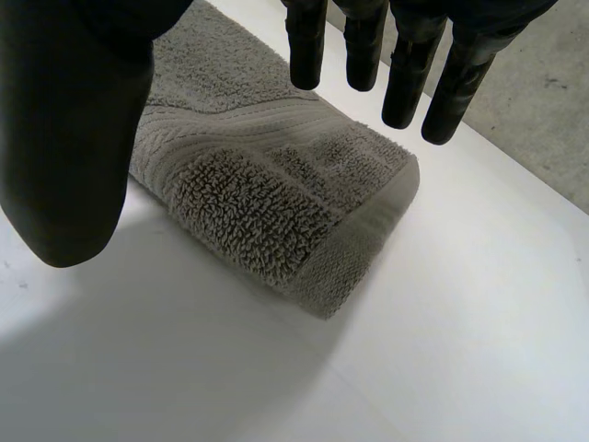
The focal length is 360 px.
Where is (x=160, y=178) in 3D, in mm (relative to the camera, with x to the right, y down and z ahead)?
(-47, -14, 130)

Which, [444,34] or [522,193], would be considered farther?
[444,34]

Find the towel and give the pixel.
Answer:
[286,202]

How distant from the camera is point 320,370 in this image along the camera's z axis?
5.06 inches

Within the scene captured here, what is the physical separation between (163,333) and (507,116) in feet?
1.932

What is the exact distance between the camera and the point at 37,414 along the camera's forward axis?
0.085 meters

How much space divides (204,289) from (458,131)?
47.6 centimetres

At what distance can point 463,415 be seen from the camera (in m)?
0.146

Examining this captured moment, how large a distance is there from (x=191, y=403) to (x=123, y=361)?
0.074 feet

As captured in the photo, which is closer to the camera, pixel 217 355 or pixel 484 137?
pixel 217 355

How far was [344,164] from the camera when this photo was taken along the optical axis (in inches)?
7.98

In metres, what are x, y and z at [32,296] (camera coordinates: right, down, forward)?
(-0.073, 0.022, 0.102)

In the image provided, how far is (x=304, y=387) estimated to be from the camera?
121 millimetres

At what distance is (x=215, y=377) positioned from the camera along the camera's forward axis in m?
0.110

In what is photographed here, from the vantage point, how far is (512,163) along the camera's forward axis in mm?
526

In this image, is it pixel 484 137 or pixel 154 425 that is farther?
pixel 484 137

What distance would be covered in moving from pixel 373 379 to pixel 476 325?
8.6 centimetres

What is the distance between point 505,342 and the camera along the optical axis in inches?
7.56
